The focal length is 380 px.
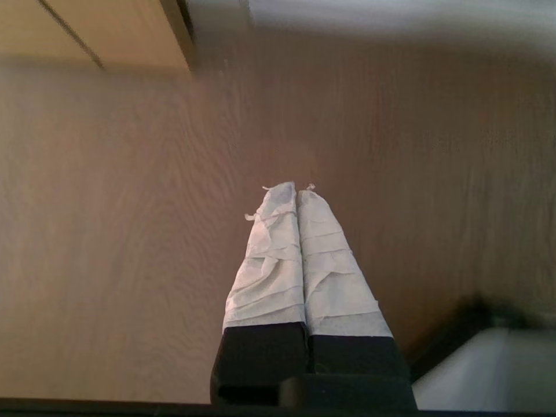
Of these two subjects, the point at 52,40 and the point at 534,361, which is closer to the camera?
the point at 534,361

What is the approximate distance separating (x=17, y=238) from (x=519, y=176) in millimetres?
910

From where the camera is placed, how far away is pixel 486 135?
2.296 ft

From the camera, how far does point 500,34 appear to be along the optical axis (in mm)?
687

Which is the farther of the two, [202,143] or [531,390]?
[202,143]

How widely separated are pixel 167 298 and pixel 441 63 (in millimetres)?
649

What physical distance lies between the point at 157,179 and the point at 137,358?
1.038 ft

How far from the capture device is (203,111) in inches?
26.69

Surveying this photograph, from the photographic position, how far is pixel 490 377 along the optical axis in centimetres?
41.7

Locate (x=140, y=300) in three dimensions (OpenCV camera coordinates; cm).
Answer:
(-24.3, 16.3, 64.8)

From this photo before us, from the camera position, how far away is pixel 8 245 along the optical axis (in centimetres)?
64.5

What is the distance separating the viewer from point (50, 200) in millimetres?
651

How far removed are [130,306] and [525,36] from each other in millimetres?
841

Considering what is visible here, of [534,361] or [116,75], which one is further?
[116,75]

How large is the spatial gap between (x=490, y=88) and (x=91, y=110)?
72.7cm

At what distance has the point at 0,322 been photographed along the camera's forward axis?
63.5 cm

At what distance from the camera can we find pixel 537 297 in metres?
0.687

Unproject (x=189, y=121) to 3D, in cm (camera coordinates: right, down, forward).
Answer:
(-16.2, -15.7, 67.5)

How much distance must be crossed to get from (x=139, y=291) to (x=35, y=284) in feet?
0.618

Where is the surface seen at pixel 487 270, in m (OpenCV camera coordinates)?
(0.372, 0.111, 0.686)

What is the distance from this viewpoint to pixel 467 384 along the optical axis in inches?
16.63
